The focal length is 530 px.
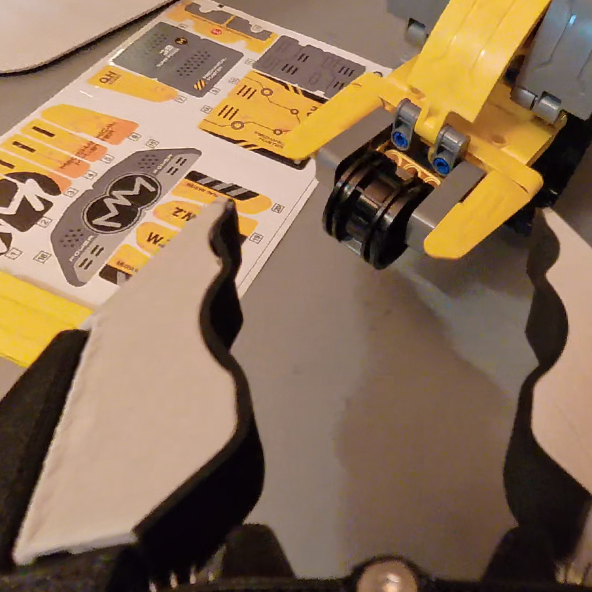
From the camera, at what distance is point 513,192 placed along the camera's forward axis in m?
0.14

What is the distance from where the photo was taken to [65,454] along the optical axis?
0.258ft

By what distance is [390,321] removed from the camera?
0.671ft

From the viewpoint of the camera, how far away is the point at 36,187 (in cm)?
23.6

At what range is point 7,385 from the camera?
7.70 inches

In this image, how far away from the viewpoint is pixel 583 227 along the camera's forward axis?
0.746ft

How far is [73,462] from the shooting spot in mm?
77

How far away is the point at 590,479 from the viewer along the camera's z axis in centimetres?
6.2

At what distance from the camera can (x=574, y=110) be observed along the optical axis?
132 mm
